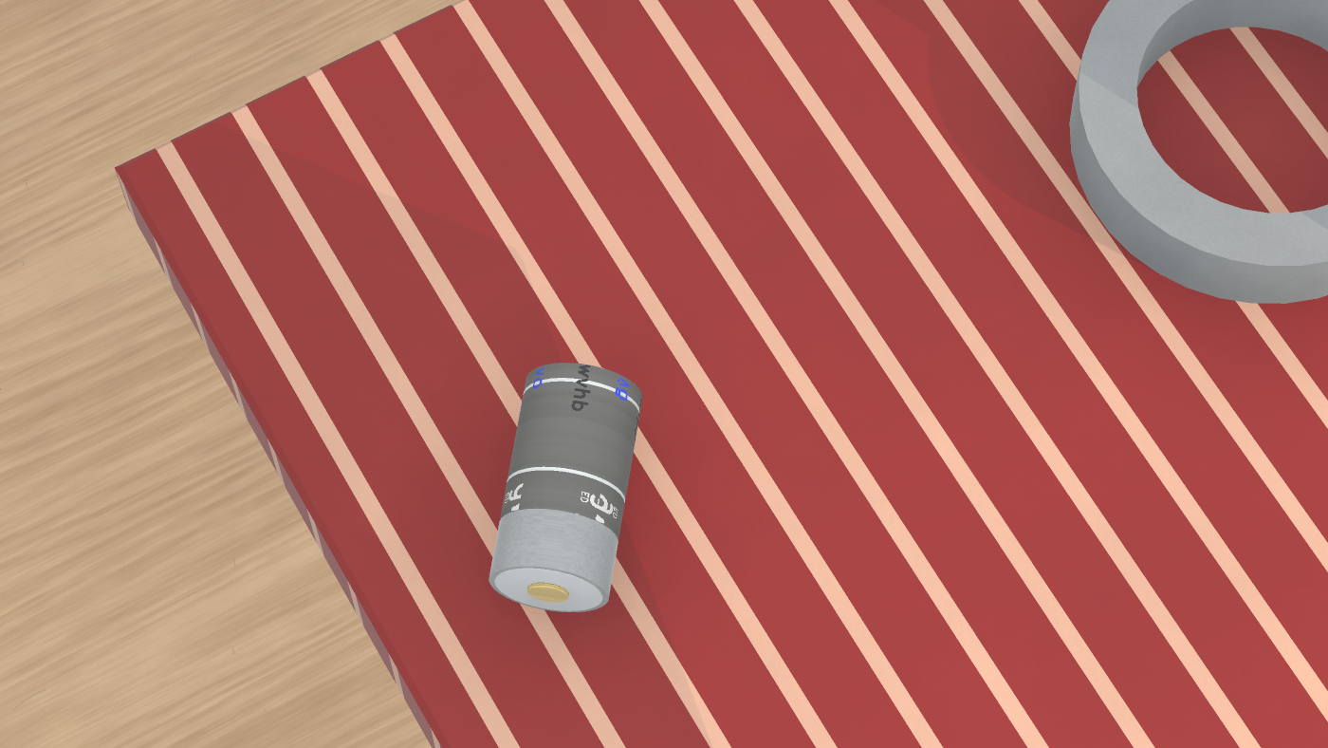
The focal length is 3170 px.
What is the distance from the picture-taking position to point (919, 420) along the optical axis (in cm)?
89.8

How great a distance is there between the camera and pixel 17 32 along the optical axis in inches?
69.80

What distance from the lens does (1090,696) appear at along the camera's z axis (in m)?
0.863

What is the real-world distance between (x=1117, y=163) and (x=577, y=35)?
0.168 meters

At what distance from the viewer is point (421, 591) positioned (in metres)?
0.877

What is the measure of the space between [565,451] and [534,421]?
0.014 metres

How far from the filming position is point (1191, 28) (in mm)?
944

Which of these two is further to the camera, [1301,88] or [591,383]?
[1301,88]

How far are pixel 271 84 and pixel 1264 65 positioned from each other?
0.906m

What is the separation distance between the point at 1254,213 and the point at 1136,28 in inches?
2.67

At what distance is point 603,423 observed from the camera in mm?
865

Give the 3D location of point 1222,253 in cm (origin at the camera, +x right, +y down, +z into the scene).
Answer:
(15.7, -3.4, 89.3)

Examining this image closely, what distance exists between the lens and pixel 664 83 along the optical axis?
3.101 ft

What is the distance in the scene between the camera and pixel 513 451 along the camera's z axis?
0.872 metres

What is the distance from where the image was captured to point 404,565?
88.0 centimetres

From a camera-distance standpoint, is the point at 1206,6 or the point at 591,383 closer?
the point at 591,383

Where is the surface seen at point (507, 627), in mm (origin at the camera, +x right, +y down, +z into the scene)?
(-43, 70, 872)

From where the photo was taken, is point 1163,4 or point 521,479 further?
point 1163,4

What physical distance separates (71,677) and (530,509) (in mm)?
812

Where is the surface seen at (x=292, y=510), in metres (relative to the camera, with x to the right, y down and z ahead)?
(-0.193, 0.071, 1.650)

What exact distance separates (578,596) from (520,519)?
0.089ft
